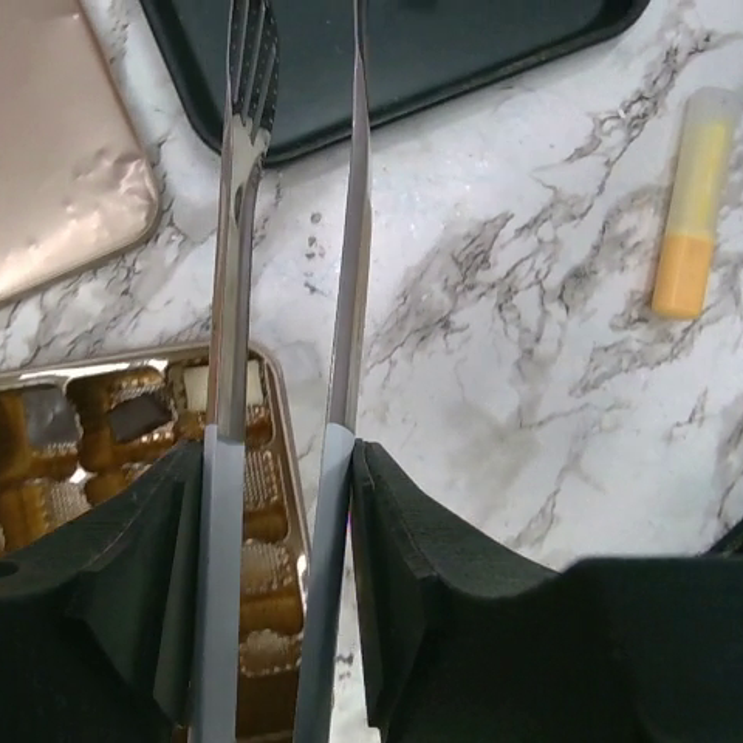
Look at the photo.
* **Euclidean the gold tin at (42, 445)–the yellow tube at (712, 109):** 0.373 m
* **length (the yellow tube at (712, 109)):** 0.120 m
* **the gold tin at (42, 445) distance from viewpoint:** 0.287 m
